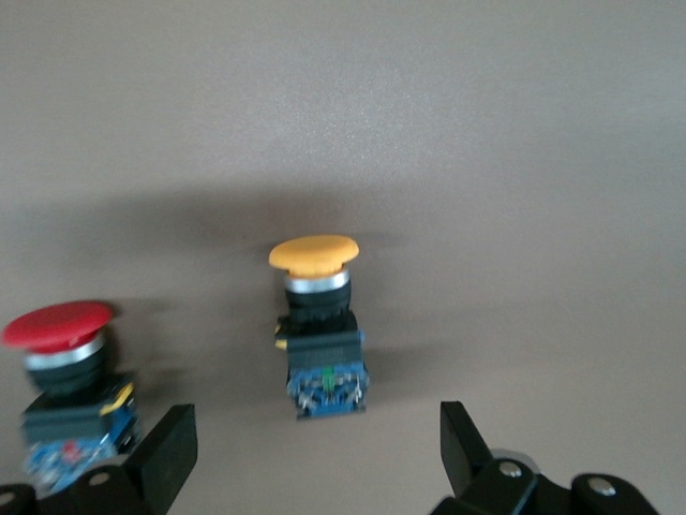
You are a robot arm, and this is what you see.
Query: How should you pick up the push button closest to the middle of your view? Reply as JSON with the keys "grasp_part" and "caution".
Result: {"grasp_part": "the sides of the dark body below the cap", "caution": "grip gently and avoid pressing down on the cap"}
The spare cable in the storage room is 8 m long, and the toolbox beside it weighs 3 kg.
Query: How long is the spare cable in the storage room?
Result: The spare cable is 8 m long.
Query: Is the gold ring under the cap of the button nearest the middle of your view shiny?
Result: The ring is silver, not gold.
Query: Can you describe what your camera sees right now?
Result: I see two mushroom-head push buttons on a plain grey surface, a red one at the left and a yellow one nearer the middle, both with black bodies and blue lower parts. Two black gripper fingers reach in from the bottom of the view, and soft shadows fall around the buttons.
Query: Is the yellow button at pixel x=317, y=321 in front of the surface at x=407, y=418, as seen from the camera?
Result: Yes
